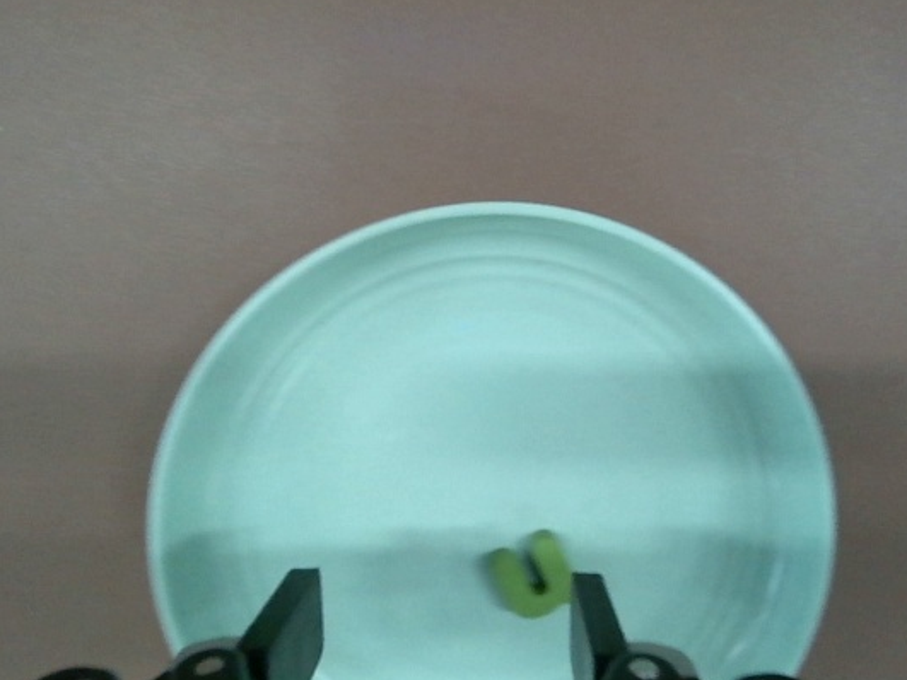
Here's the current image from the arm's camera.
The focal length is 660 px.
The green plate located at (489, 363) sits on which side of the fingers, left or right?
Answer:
right
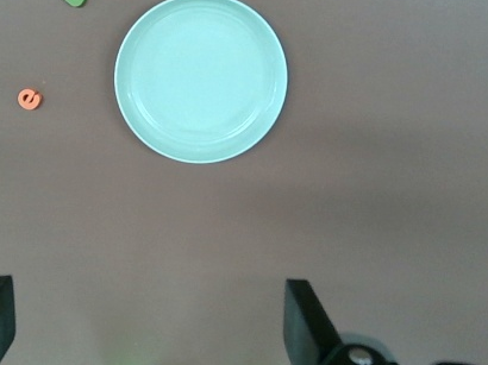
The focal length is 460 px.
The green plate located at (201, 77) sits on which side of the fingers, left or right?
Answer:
right
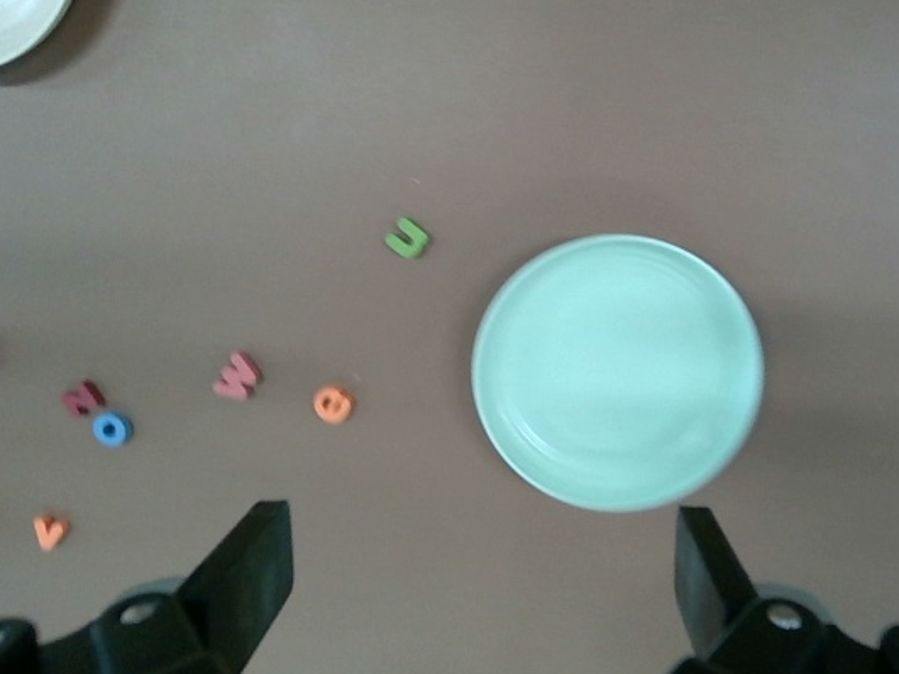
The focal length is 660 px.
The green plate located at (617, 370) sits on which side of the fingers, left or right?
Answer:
right
